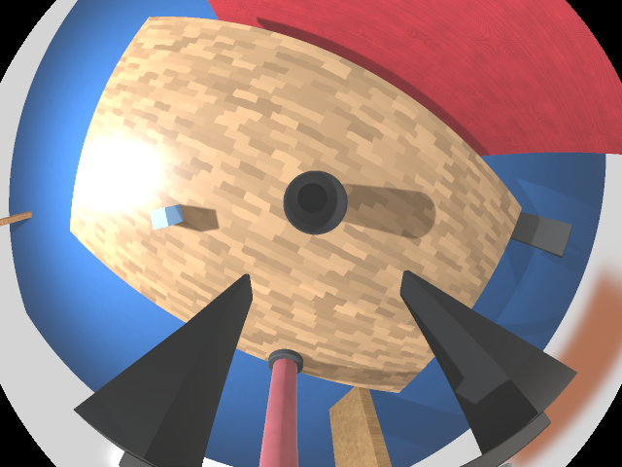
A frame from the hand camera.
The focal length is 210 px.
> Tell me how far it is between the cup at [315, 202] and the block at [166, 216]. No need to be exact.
I get 28 centimeters.
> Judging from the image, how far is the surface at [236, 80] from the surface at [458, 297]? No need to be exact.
I get 73 centimeters.
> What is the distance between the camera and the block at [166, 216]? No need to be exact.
34 centimeters, roughly.
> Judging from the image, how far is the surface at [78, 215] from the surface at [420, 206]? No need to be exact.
The distance is about 93 centimeters.
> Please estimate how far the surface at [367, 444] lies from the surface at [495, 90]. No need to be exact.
roughly 175 centimeters
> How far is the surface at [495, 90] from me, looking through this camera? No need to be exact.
It's roughly 33 centimeters from the lens.
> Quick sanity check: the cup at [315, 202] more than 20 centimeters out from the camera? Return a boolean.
True
